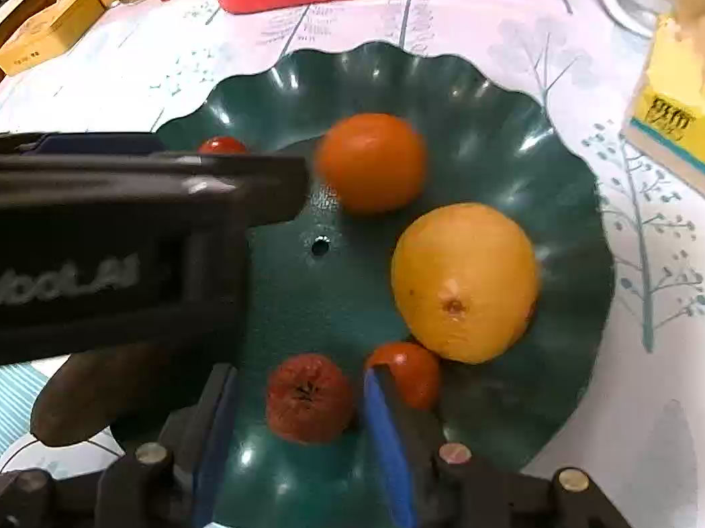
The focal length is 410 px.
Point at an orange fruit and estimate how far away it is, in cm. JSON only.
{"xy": [371, 156], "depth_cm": 15.2}
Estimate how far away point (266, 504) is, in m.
0.130
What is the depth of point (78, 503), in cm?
6.2
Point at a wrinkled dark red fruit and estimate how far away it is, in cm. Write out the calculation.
Pixel: (307, 392)
Opposite edges: (310, 353), (310, 443)
Span in the image = 443 - 353 = 90 px
Physical span ≈ 3.1 cm
Depth = focal length * physical span / span in the image = 410 * 3.1 / 90 = 14.1 cm
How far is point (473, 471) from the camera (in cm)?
7.1
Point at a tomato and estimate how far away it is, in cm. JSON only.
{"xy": [416, 368], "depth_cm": 13.0}
